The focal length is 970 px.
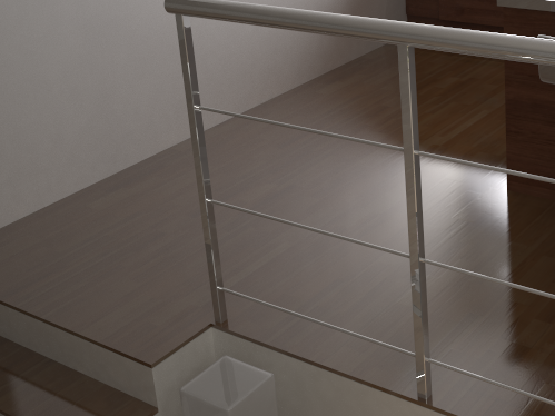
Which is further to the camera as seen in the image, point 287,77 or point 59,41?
point 287,77

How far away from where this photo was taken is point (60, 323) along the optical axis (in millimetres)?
3272

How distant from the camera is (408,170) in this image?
7.92 ft

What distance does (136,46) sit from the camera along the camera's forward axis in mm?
4258

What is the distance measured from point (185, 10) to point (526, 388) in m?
1.40

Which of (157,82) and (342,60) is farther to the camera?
(342,60)

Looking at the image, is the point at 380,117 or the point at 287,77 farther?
the point at 287,77

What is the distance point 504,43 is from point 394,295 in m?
1.28

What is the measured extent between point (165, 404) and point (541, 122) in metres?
1.66

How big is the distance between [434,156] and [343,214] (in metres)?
1.40

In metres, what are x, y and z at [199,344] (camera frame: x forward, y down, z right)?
(3.15, 0.41, -0.24)

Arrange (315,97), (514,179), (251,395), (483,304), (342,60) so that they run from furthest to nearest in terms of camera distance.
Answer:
(342,60), (315,97), (514,179), (483,304), (251,395)

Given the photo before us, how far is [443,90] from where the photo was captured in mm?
4892

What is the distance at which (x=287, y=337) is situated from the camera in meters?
3.04

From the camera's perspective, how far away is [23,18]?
3800 mm

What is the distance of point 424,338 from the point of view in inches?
103

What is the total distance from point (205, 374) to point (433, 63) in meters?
2.93

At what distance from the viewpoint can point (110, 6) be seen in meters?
4.10

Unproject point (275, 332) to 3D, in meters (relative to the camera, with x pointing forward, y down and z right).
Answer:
(3.08, 0.37, 0.00)

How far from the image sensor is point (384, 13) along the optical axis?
5645 mm

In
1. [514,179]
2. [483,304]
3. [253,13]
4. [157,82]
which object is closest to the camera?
[253,13]

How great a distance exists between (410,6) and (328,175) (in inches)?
82.3

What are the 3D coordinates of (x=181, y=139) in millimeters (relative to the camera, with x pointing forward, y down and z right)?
(4601, -323, -442)
